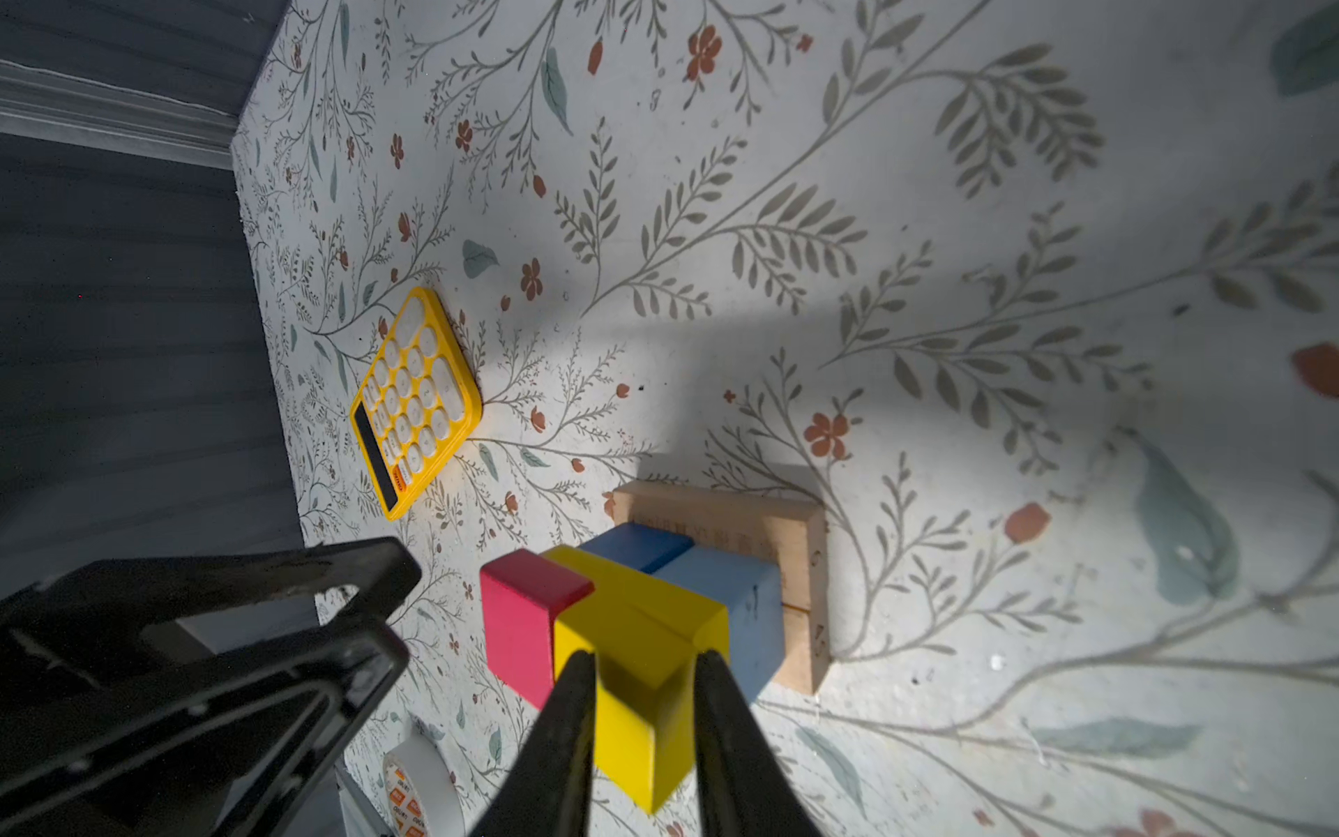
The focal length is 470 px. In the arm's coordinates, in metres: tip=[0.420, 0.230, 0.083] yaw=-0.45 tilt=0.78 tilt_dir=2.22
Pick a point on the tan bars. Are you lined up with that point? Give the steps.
Tan bars: pixel (725, 517)
Where the gripper would land if lowered vertically: (641, 675)
Error right in the picture ≈ -0.015 m, ignoring height (the point only appears right of the landing spot because of the viewpoint)
Error up in the picture ≈ 0.011 m
Picture right, in the arm's axes = (cos(yaw), sin(yaw)) = (cos(-0.45), sin(-0.45)) = (0.900, -0.435)
Picture up, in the arm's axes = (-sin(yaw), cos(yaw)) = (0.435, 0.900)
Move = error right × picture right + error up × picture up = -0.015 × (0.900, -0.435) + 0.011 × (0.435, 0.900) = (-0.009, 0.016) m
Goal = tip + move = (0.420, 0.230) + (-0.009, 0.016) = (0.411, 0.246) m
Distance to move = √((-0.009)² + 0.016²) = 0.018 m
Lined up (within 0.02 m)? 0.018 < 0.02, so yes
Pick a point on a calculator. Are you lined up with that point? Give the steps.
Calculator: pixel (413, 399)
Where the gripper would land if lowered vertically: (641, 675)
Error right in the picture ≈ -0.227 m
Error up in the picture ≈ 0.029 m
Picture right, in the arm's axes = (cos(yaw), sin(yaw)) = (cos(-0.45), sin(-0.45)) = (0.900, -0.435)
Picture up, in the arm's axes = (-sin(yaw), cos(yaw)) = (0.435, 0.900)
Move = error right × picture right + error up × picture up = -0.227 × (0.900, -0.435) + 0.029 × (0.435, 0.900) = (-0.192, 0.125) m
Goal = tip + move = (0.420, 0.230) + (-0.192, 0.125) = (0.228, 0.355) m
Distance to move = √((-0.192)² + 0.125²) = 0.229 m
Lined up (within 0.02 m)? 0.229 ≥ 0.02, so no
